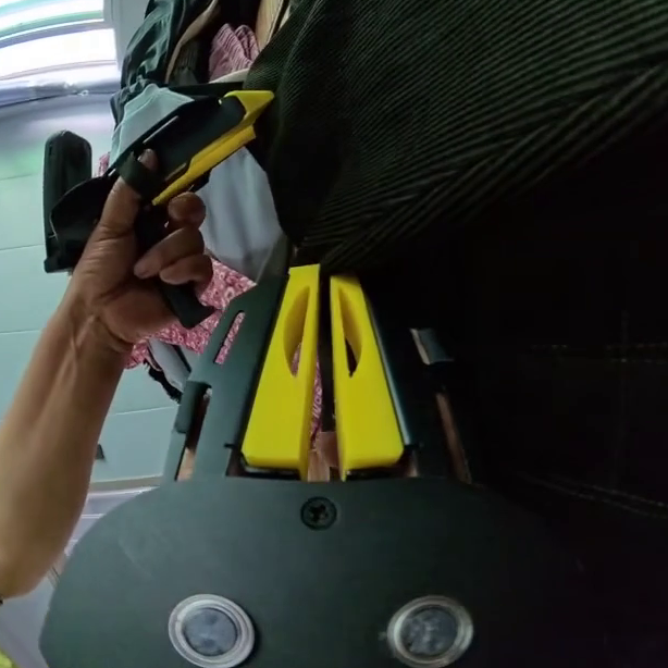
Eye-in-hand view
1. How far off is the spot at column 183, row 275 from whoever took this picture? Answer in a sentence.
Seen from the camera, the spot at column 183, row 275 lies at a depth of 6.7 inches.
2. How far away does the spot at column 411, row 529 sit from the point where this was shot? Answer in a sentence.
The spot at column 411, row 529 has a depth from the camera of 1.9 inches.
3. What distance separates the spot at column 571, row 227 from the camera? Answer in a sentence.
The camera sees the spot at column 571, row 227 at a depth of 2.7 inches.
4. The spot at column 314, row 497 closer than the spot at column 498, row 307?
Yes
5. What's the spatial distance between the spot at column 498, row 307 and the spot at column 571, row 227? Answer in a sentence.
From the spot at column 498, row 307 to the spot at column 571, row 227 it is 1.6 inches.
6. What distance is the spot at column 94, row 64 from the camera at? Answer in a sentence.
Measured from the camera, the spot at column 94, row 64 is 47.2 inches away.
